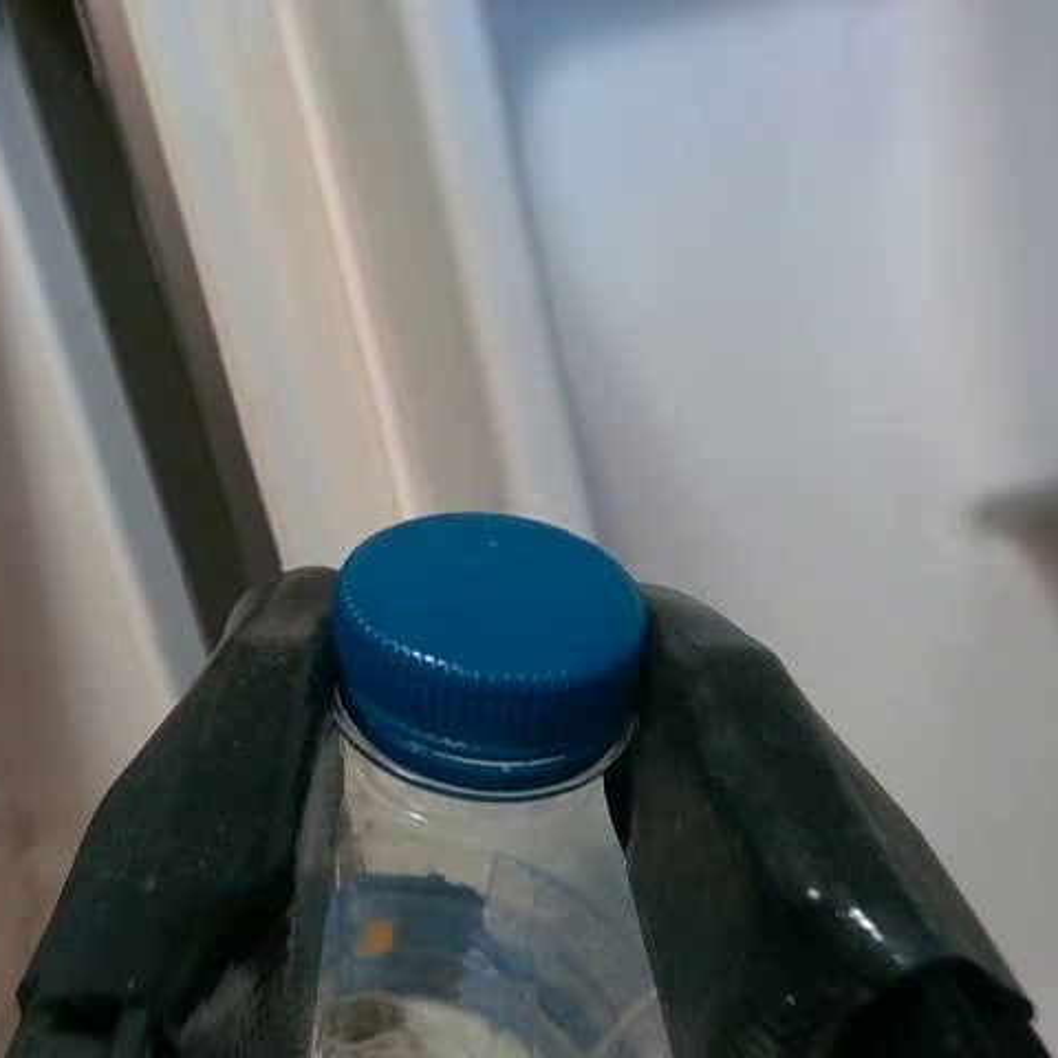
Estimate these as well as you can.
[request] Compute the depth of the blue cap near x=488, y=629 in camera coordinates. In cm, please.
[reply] I'd estimate 7.7 centimeters.
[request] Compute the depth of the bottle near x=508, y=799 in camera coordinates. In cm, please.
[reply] I'd estimate 7.8 centimeters.
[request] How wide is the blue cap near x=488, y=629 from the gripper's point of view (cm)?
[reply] Around 2.6 centimeters across.
